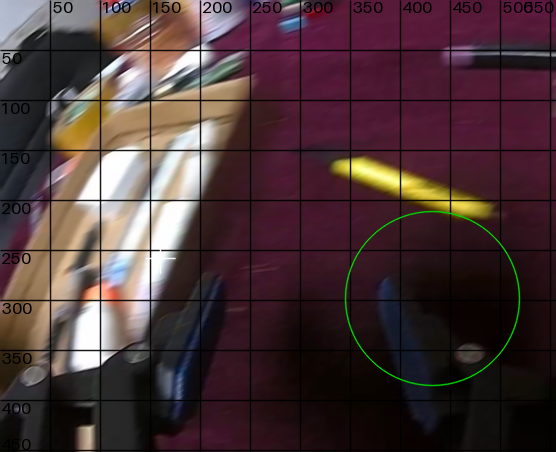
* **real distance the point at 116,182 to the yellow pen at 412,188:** 227 millimetres
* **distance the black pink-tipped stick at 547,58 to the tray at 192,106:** 267 millimetres
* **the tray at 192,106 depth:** 283 millimetres
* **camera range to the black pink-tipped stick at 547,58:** 170 millimetres
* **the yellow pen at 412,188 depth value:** 180 millimetres
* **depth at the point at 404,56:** 244 millimetres
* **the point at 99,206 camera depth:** 286 millimetres
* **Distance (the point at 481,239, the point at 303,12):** 299 millimetres
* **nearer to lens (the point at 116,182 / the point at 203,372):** The point at 203,372
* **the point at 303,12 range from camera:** 334 millimetres
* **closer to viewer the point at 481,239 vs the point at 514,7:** The point at 481,239
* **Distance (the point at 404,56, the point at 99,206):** 273 millimetres
